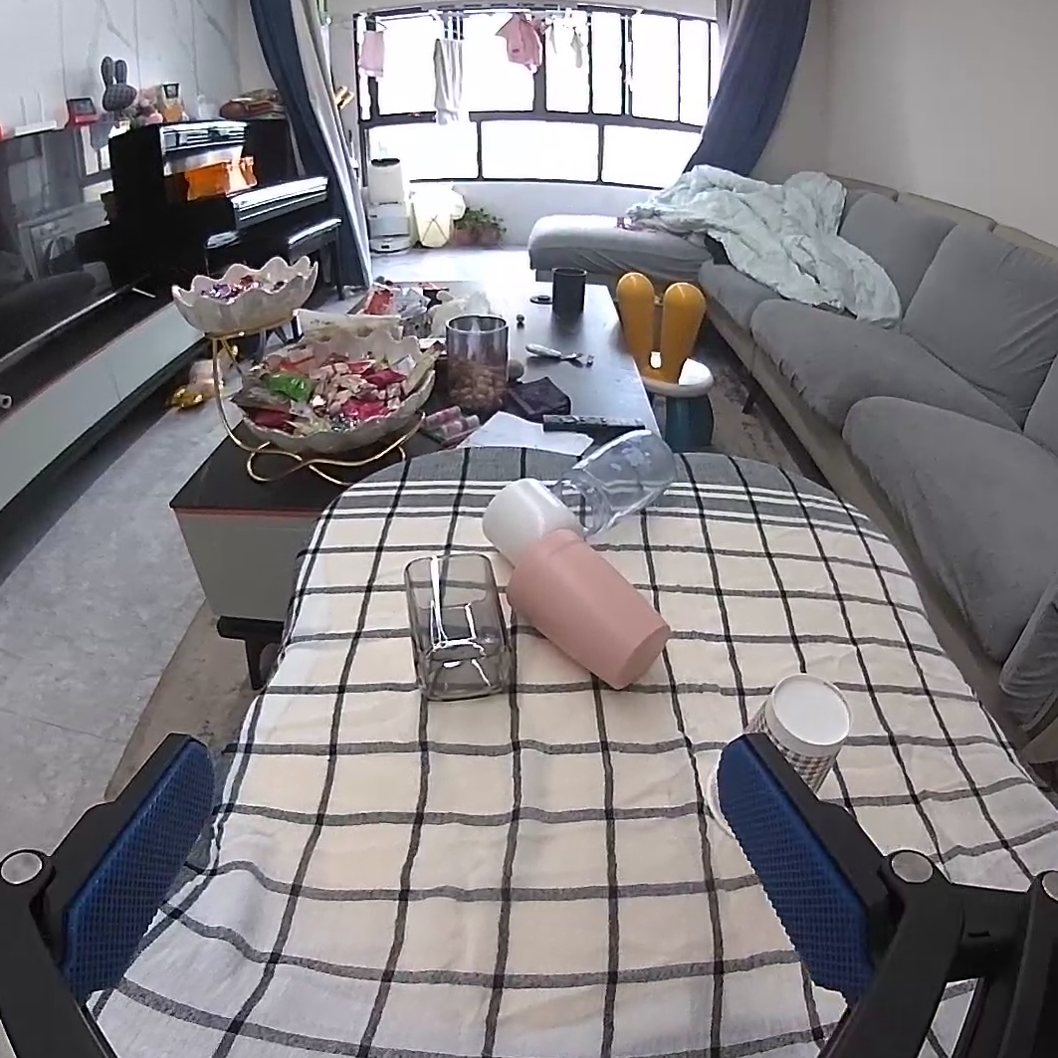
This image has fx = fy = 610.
Operator: Quick one: in the image, is the white cup at <801, 714> right of the pink cup at <563, 583> or left of it?
Robot: right
Operator: Does the checked cloth at <481, 938> need to move down or up in the image so that it reaches the pink cup at <563, 583>?
Robot: up
Operator: What horizontal direction, left or right, takes the checked cloth at <481, 938> to the white cup at <801, 714> in this picture?
Robot: right
Operator: For the white cup at <801, 714> to reach the checked cloth at <481, 938>, which vertical direction in the image does it need to move?
Robot: down
Operator: Does the pink cup at <563, 583> span less than 10 cm in width?
Robot: Yes
Operator: If the robot picked up the pink cup at <563, 583> and carried it to the white cup at <801, 714>, would that object end up farther from the camera or closer to it than where it started?
Robot: closer
Operator: Taking the pink cup at <563, 583> as the reference, is the checked cloth at <481, 938> farther or closer from the camera's point of view?
Robot: closer
